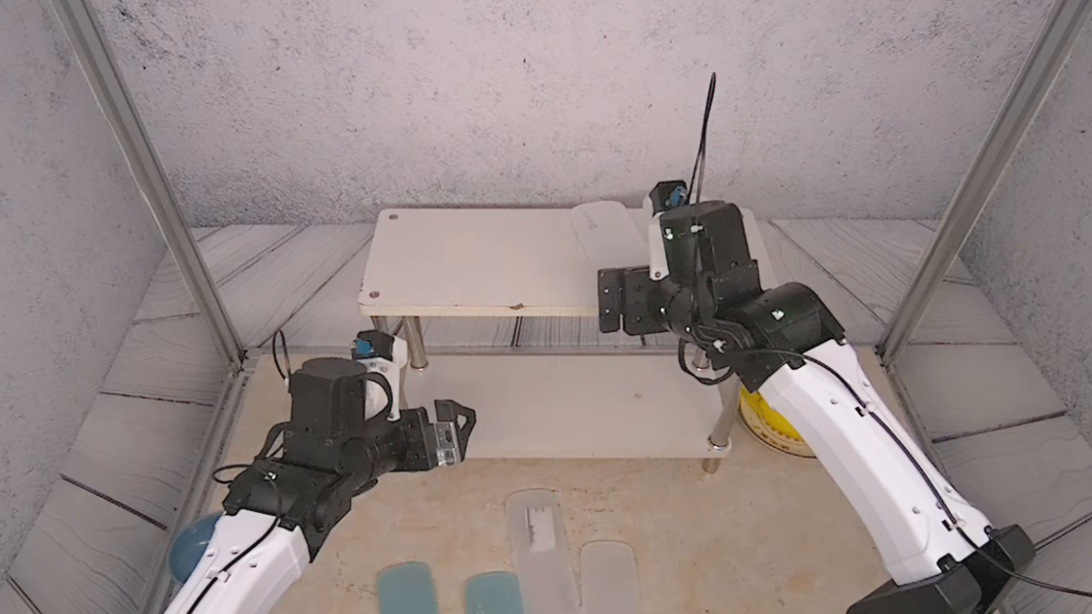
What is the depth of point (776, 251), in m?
1.126
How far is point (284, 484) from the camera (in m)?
0.554
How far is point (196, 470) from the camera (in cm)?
113.8
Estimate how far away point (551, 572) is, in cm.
95.5
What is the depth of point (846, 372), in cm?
52.4
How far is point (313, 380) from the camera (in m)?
0.581
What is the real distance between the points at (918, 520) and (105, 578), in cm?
92.9
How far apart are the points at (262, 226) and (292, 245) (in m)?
0.053
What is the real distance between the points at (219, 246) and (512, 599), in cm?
71.9
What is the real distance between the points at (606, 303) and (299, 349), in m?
0.753
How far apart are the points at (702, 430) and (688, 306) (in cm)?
45.3
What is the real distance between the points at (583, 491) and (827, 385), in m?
0.565
